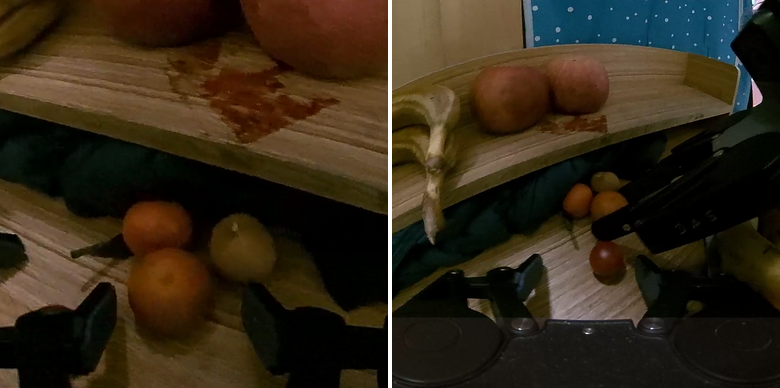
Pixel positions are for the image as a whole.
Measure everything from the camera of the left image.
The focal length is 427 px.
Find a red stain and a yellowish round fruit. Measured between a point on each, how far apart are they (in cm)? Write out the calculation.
Red stain: pixel (254, 95), depth ≈ 14.6 cm
Yellowish round fruit: pixel (242, 247), depth ≈ 15.9 cm
Difference across the image ≈ 5.5 cm
Depth difference = 15.9 - 14.6 = 1.3 cm
Total distance = sqrt(difference across the image^2 + depth difference^2) = sqrt(5.5^2 + 1.3^2) = 5.7 cm
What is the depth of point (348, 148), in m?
0.126
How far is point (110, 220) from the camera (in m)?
0.201
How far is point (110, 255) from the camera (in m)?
0.188
